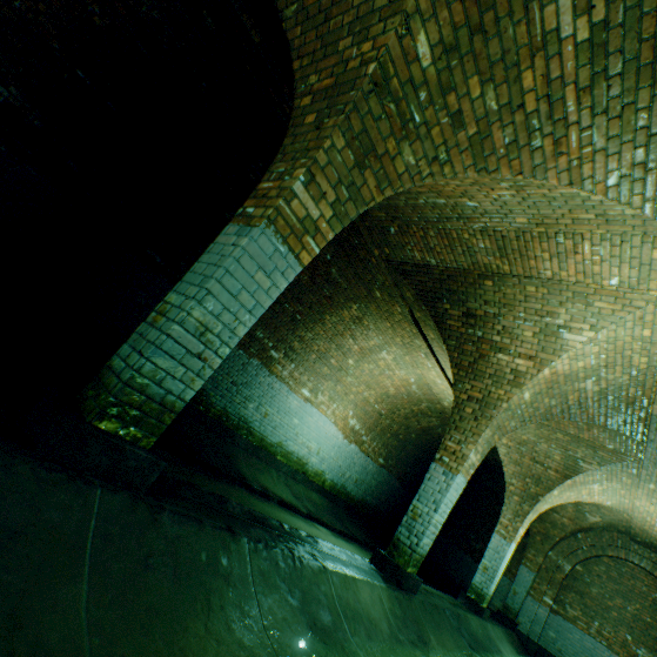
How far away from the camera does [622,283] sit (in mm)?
4266

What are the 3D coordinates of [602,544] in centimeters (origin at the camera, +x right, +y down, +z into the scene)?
(890, 704, 1148)

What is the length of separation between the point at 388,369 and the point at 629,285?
22.9ft

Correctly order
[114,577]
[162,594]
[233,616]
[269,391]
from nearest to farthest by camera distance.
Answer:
[114,577]
[162,594]
[233,616]
[269,391]

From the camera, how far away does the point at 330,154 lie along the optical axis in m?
2.79

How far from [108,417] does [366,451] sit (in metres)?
11.2

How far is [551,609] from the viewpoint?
11393 mm

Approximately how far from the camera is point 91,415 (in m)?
2.22

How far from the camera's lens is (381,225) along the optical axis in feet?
20.3

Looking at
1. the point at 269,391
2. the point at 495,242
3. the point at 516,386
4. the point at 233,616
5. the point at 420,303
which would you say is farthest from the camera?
the point at 269,391

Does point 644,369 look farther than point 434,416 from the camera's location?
No

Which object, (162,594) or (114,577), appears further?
(162,594)

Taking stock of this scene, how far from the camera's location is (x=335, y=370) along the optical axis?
10387 millimetres

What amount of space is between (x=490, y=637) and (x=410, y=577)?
465 centimetres

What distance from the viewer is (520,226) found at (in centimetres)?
450

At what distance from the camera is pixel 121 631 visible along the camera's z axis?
65.1 inches

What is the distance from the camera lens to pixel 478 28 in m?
2.65

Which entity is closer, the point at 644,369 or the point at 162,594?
the point at 162,594

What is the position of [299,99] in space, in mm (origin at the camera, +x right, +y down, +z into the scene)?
(-240, -1912, 3265)

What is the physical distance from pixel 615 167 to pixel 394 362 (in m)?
7.65

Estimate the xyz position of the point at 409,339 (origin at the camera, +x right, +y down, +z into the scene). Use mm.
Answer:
(1943, 271, 8880)

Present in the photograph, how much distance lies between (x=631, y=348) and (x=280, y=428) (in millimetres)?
7622

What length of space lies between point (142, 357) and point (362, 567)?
13.8ft
